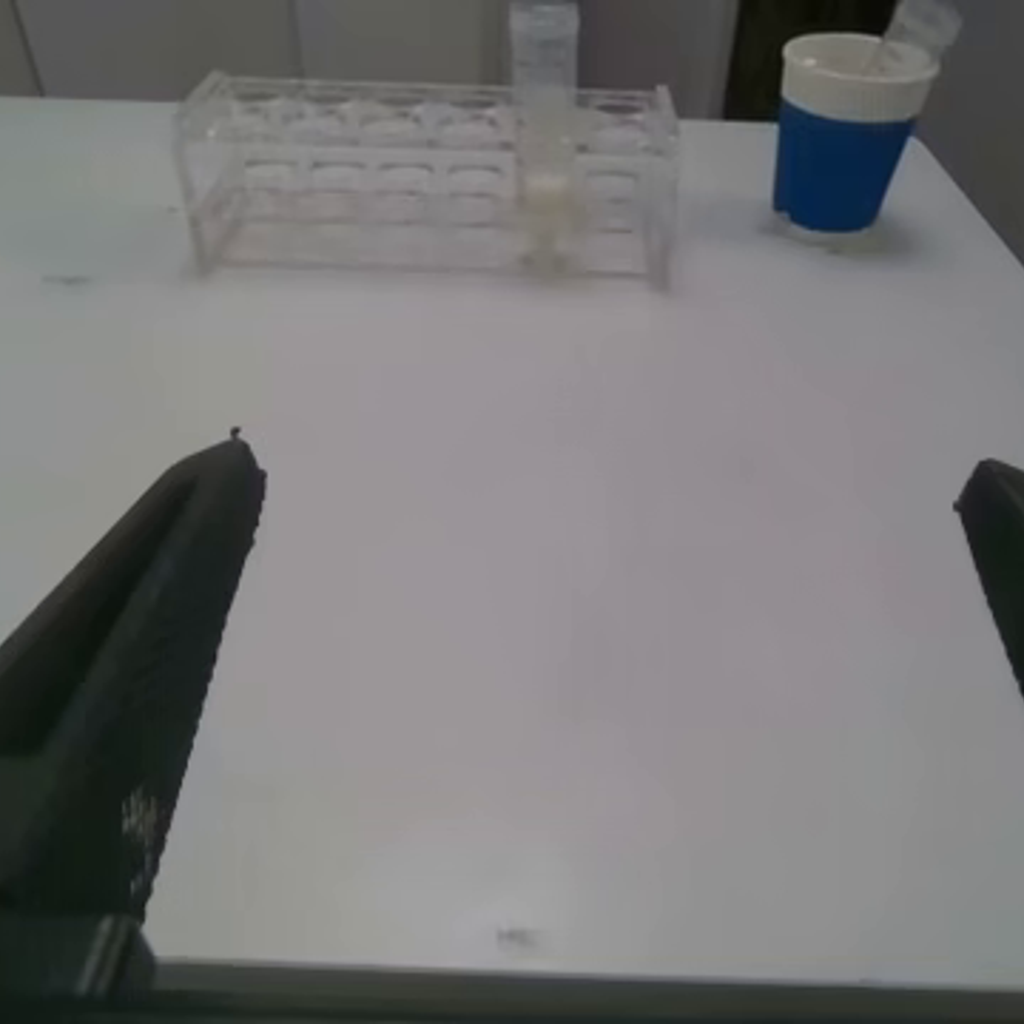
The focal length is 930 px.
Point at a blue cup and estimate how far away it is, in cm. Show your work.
Location: (854, 81)
Edges: (781, 131), (906, 139)
Span in pixels = √((906 − 781)² + (139 − 131)²) = 125 px
Real span ≈ 6.2 cm
Depth = focal length × real span ÷ span in pixels = 930 × 6.2 ÷ 125 = 46.1 cm
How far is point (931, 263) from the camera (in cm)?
49.2
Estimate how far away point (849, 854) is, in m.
0.238
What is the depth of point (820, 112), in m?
0.460
